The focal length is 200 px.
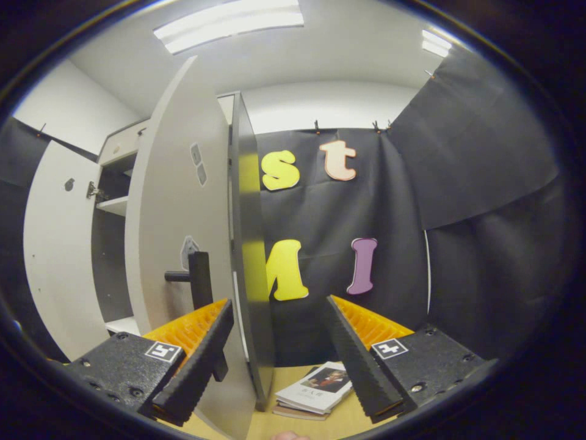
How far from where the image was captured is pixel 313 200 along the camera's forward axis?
2.863 feet

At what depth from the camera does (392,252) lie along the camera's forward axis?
799mm

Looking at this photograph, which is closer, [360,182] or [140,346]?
[140,346]

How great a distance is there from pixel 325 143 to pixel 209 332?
1.070 m

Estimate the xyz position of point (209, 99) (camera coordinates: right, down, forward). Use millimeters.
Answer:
(-137, -238, 254)

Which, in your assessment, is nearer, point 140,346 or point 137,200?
point 140,346

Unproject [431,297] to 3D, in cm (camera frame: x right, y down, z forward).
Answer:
(69.9, 42.1, 71.5)

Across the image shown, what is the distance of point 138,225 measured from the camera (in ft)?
0.335

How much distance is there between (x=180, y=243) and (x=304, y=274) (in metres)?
0.699

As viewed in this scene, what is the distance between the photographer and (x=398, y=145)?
0.860 metres

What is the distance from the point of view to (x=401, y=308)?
0.748 meters

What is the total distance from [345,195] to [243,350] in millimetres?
782

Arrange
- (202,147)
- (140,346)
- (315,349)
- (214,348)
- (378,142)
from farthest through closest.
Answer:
(378,142) → (315,349) → (202,147) → (214,348) → (140,346)

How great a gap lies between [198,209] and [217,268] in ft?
0.344

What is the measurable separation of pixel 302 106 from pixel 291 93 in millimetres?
218

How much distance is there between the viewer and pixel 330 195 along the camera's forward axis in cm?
86.8

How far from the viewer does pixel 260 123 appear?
108.9 cm

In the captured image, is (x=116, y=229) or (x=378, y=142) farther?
(x=378, y=142)

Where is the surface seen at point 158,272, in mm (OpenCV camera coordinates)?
(-102, 46, 118)

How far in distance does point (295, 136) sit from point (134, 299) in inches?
43.04

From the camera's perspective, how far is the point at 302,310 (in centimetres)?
77.3

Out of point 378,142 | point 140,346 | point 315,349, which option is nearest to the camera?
point 140,346

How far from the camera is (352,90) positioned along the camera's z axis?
118.3 centimetres
